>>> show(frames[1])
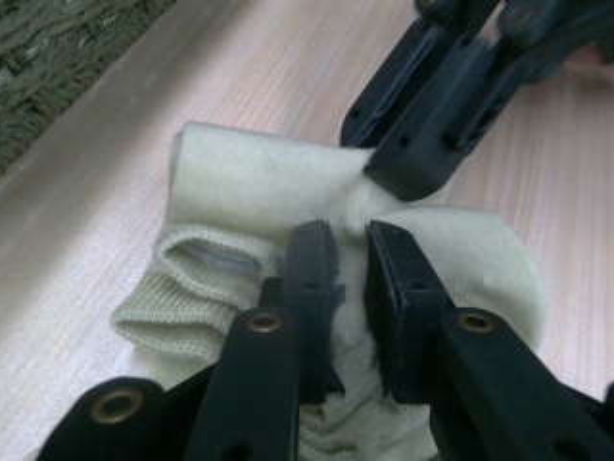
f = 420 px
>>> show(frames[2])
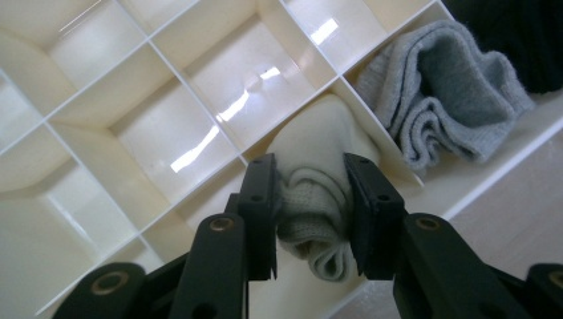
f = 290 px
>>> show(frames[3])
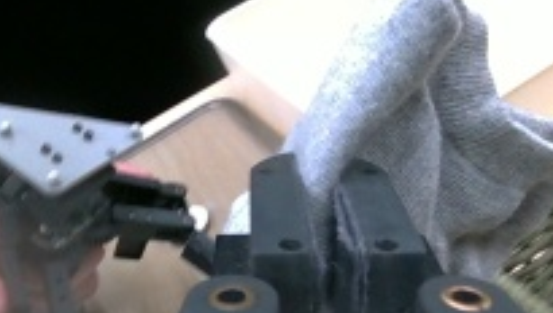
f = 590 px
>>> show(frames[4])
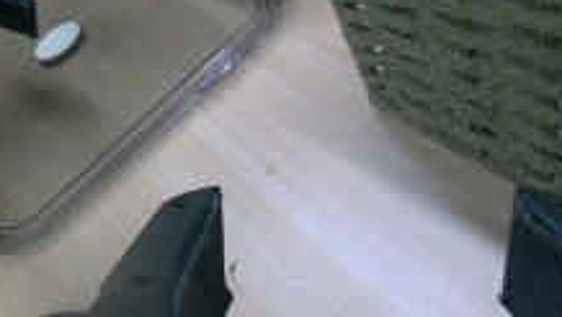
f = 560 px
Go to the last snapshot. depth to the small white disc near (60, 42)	39 cm
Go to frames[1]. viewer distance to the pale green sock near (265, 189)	9 cm
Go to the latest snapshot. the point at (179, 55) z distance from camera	33 cm
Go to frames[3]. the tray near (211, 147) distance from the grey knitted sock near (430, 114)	41 cm
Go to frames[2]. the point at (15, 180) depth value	15 cm
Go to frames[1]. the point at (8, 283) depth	10 cm
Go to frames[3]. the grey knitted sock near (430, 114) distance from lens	12 cm
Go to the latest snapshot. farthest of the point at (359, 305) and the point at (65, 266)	the point at (65, 266)
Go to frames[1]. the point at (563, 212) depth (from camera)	15 cm
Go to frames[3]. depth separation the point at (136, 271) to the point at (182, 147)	11 cm
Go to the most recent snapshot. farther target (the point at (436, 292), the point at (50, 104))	the point at (50, 104)
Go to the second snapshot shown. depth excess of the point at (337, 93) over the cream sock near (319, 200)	5 cm
